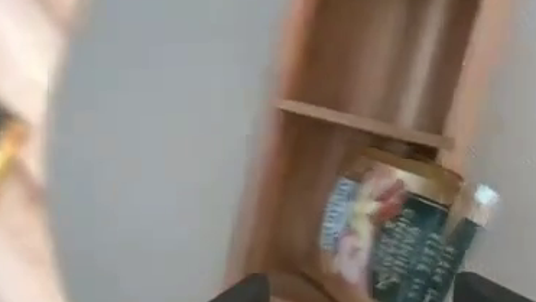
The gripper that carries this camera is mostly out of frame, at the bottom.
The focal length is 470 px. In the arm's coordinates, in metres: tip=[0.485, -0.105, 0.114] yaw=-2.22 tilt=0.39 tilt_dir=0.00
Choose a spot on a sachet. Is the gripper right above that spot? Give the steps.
Sachet: pixel (398, 244)
Where the gripper would land: (390, 258)
Gap right in the picture ~ 0.003 m
Gap up in the picture ~ 0.005 m
Picture right, in the arm's axes = (cos(yaw), sin(yaw)) = (cos(-2.22), sin(-2.22)) = (-0.605, -0.797)
Picture up, in the arm's axes = (-sin(yaw), cos(yaw)) = (0.797, -0.605)
Move = gap right * picture right + gap up * picture up = 0.003 * (-0.605, -0.797) + 0.005 * (0.797, -0.605) = (0.002, -0.005) m
Goal = tip + move = (0.485, -0.105) + (0.002, -0.005) = (0.487, -0.110) m
Distance to move = sqrt(0.002**2 + (-0.005)**2) = 0.005 m
Lined up (within 0.02 m)? 0.005 < 0.02, so yes
